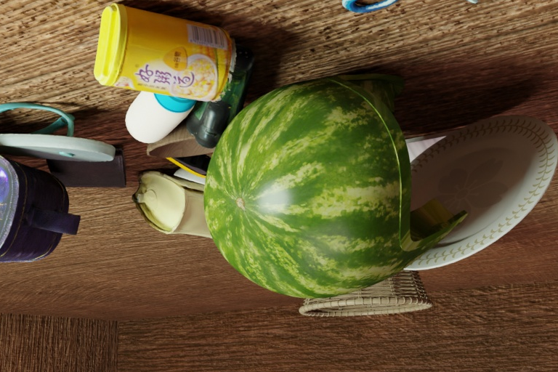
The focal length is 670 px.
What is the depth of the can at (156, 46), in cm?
56.2
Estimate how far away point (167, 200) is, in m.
0.957
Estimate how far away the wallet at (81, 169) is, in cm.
91.3
